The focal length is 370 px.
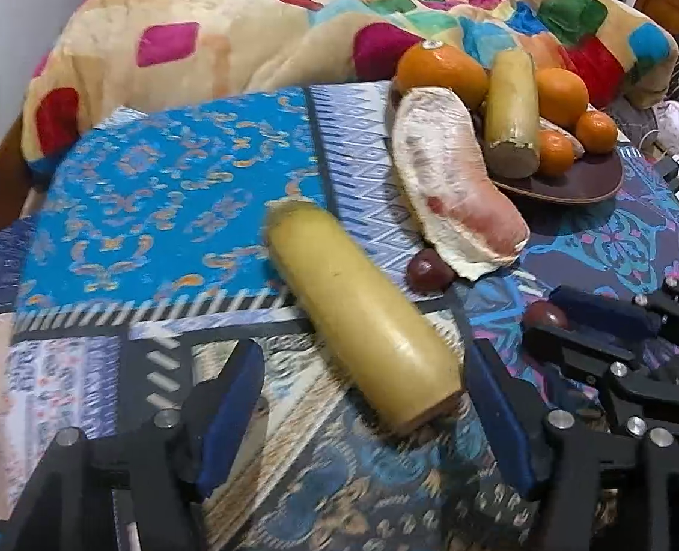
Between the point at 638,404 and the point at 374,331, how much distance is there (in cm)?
10.4

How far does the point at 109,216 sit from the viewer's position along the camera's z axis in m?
0.197

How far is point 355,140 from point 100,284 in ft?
0.609

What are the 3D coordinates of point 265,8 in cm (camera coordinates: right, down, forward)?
(-11.9, -39.4, 43.8)

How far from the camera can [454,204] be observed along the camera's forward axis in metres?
0.177

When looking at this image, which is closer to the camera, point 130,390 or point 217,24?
point 130,390

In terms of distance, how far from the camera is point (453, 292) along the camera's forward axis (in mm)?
174

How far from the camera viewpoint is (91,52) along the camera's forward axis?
0.405 m

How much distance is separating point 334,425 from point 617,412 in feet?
0.349

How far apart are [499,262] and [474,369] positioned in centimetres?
8.7

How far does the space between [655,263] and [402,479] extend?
22.8 cm

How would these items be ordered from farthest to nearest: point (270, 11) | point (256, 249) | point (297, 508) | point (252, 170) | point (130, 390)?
1. point (270, 11)
2. point (252, 170)
3. point (256, 249)
4. point (130, 390)
5. point (297, 508)

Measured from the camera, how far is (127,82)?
1.333 feet

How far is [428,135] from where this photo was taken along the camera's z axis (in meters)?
0.185

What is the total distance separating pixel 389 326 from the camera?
0.433 ft

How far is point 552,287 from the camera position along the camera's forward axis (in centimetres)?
17.6

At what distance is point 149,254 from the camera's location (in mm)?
182

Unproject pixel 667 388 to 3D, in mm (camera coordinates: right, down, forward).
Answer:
(119, 45, 91)

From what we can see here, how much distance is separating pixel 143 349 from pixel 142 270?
4.6cm

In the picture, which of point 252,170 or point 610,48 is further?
point 610,48

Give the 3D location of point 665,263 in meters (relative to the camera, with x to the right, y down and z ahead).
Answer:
(0.237, -0.004, 0.191)

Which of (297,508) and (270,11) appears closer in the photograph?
(297,508)

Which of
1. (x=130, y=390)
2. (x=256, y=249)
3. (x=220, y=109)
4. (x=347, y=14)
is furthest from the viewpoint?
(x=347, y=14)
